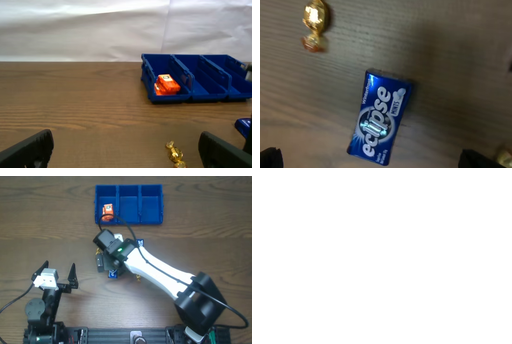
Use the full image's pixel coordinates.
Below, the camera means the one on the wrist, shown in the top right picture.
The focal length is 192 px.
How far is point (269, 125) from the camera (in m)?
0.198
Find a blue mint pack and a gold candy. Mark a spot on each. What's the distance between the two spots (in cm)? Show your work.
Blue mint pack: at (379, 126), depth ≈ 15.1 cm
Gold candy: at (315, 18), depth ≈ 15.2 cm
Gap across the image ≈ 10.0 cm
Depth gap = 15.2 − 15.1 = 0.1 cm
Total distance = √(gap across the image² + depth gap²) = √(10.0² + 0.1²) = 10.0 cm
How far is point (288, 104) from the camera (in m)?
0.188
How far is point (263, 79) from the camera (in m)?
0.187
